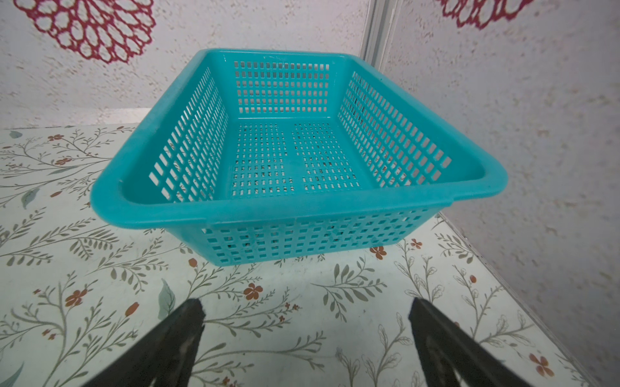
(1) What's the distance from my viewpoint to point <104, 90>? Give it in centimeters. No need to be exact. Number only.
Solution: 37
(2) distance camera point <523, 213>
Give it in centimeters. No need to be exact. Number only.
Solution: 23
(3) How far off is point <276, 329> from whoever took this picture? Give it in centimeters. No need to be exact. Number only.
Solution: 17
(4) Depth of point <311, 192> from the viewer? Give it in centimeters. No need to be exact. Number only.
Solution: 28
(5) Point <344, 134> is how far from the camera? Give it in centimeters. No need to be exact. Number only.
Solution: 38
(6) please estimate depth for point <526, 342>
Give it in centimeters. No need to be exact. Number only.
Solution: 18
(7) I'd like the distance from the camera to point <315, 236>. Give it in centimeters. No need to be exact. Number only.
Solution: 18
